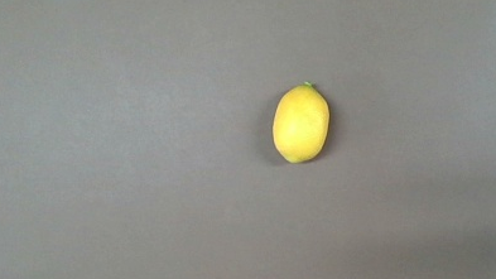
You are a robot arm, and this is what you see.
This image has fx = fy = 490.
Quick check: width of the lemon at (303, 111)? A rough figure will do.
approximately 6 centimetres
i need the depth for the lemon at (303, 111)
A rough figure will do.
approximately 54 centimetres
What's the overall length of the lemon at (303, 111)? A rough figure will do.
approximately 9 centimetres
